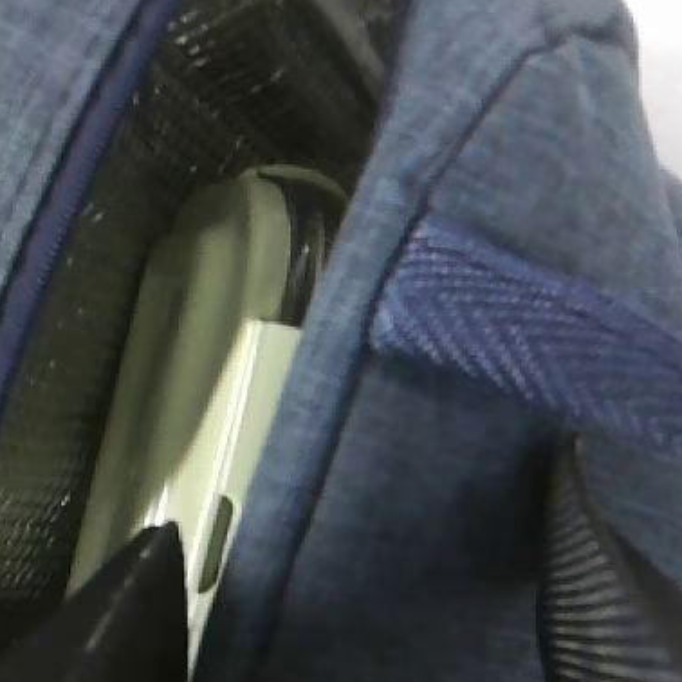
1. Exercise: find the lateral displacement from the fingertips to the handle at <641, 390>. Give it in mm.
Right by 32 mm.
